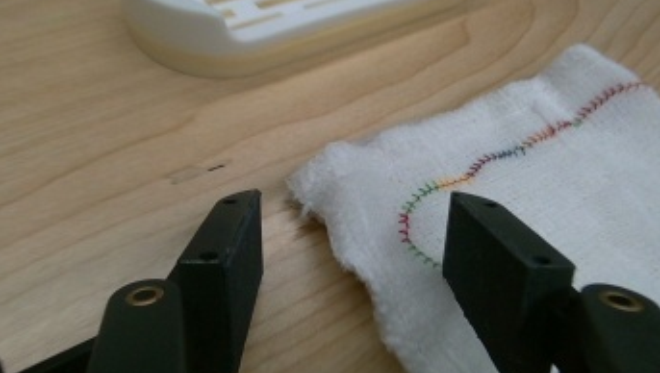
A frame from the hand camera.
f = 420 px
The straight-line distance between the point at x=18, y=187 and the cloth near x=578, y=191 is 16.7 cm.
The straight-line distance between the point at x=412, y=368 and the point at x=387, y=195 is 4.6 cm.
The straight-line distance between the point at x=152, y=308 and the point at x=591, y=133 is 16.0 cm.
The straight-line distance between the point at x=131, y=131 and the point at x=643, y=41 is 24.2 cm.
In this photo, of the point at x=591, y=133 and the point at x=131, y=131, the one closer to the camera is the point at x=131, y=131.
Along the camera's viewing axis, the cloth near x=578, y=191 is 13.8 cm out.
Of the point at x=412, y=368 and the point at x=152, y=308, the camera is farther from the point at x=412, y=368.
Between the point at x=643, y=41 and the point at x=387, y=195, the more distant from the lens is the point at x=643, y=41.
